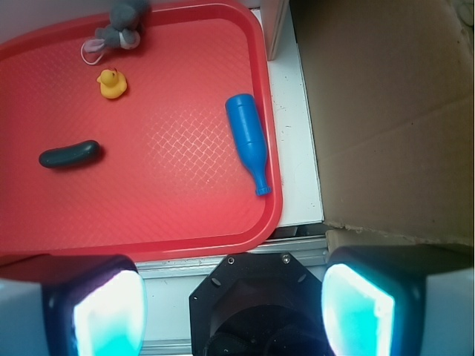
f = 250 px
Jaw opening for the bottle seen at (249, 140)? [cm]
3.2 cm.
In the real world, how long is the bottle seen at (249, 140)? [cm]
11.3 cm.
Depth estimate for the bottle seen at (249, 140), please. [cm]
26.0 cm.
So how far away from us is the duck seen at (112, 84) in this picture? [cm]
27.9 cm.
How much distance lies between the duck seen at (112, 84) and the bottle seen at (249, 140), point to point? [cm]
17.3 cm.
